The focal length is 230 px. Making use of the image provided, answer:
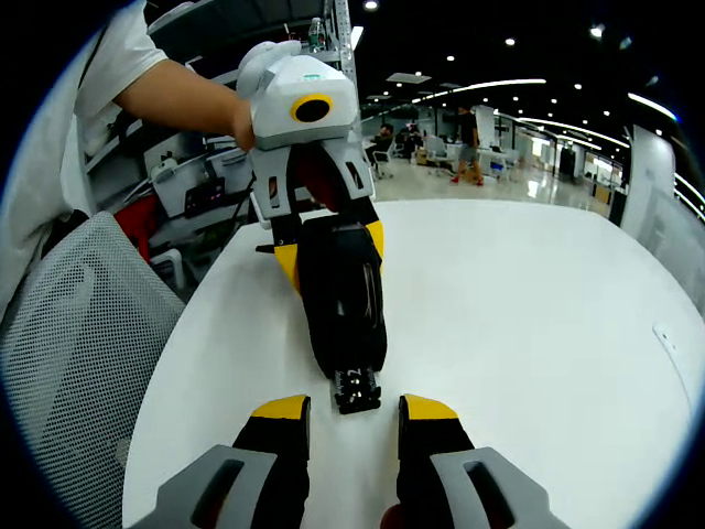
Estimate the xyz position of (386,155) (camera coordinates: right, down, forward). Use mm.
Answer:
(609, -2572, 4391)

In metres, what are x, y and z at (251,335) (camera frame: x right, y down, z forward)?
(-0.093, 0.050, 0.187)

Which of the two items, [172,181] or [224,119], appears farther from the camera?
[172,181]

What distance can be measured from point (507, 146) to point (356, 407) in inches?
235.38

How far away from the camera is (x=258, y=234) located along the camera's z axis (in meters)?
0.389

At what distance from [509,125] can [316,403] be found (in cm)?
617.0

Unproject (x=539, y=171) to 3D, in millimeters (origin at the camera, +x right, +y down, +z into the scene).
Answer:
(4079, -2402, 3619)

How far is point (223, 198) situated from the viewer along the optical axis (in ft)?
3.081

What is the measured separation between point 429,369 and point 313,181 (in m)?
0.188

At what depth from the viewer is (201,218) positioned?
92.5 centimetres

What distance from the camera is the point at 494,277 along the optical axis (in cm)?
22.8

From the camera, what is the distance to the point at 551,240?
291 mm

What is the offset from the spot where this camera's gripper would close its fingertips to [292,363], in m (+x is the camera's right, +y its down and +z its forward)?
(-0.052, 0.002, 0.037)

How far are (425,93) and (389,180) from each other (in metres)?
3.004

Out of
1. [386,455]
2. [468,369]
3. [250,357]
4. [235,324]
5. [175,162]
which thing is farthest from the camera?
[175,162]

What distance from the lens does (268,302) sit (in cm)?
22.5

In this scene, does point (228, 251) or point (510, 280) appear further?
point (228, 251)

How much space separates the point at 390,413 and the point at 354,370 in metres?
0.036

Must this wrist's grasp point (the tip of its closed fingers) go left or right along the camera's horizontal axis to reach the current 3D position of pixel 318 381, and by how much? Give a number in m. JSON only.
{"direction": "left", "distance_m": 0.030}

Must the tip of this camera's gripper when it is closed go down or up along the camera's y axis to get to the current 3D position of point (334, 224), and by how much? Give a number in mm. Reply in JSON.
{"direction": "up", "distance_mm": 95}

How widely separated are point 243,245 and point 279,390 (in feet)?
0.927

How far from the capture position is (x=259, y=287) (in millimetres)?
248

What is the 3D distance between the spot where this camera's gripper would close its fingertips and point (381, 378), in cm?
2.7

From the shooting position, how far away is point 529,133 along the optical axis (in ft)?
11.268

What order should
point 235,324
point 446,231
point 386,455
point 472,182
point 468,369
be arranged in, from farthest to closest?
1. point 472,182
2. point 446,231
3. point 235,324
4. point 468,369
5. point 386,455

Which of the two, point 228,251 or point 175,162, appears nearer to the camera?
point 228,251

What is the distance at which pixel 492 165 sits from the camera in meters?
3.589
